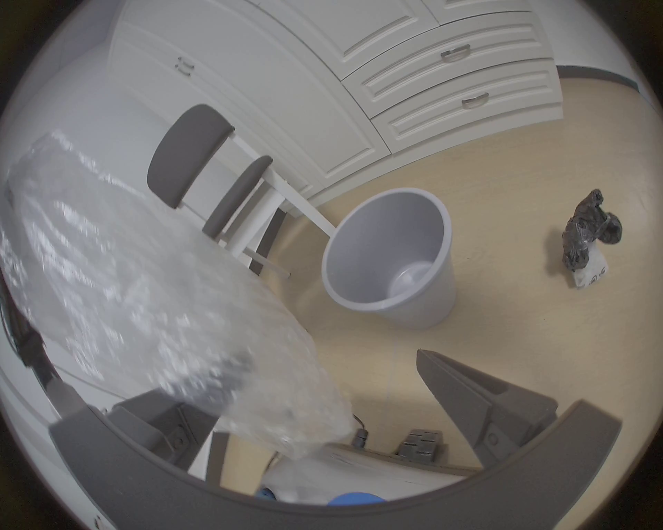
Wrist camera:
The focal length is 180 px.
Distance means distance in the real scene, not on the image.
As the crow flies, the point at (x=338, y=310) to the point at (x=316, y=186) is 702 mm.
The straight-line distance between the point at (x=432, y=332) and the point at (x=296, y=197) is 421 mm.
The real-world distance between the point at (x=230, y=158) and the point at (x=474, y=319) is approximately 1266 mm.
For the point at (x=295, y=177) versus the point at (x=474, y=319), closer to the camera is the point at (x=474, y=319).
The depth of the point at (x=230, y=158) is 852 mm.
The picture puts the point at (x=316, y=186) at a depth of 951 mm.
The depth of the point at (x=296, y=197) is 361 mm.
